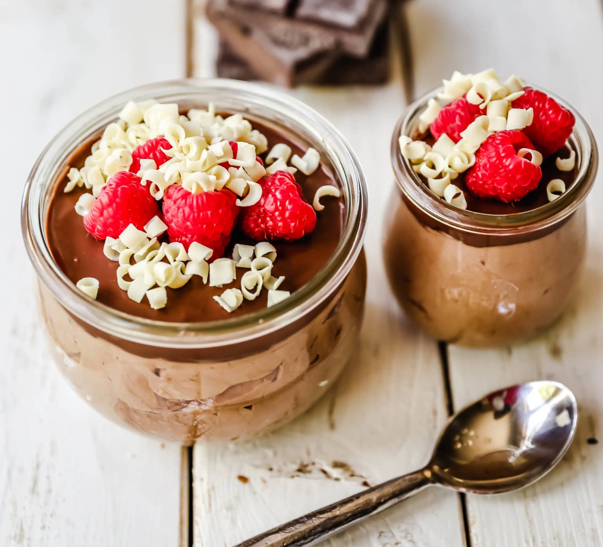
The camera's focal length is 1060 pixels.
Query: Figure out whether the spoon bowl located at 507,439 or the small glass jar located at 218,351 is nearer the camera.
Result: Between the small glass jar located at 218,351 and the spoon bowl located at 507,439, the one that comes first in depth is the small glass jar.
Query: So which is further, the surface at 46,63 or the chocolate mousse located at 196,290?
Result: Between the chocolate mousse located at 196,290 and the surface at 46,63, the one that lies farther from the camera is the surface at 46,63.
Query: Going by depth from the camera, is the surface at 545,459 the nearer one relative to the surface at 176,334?
Result: no
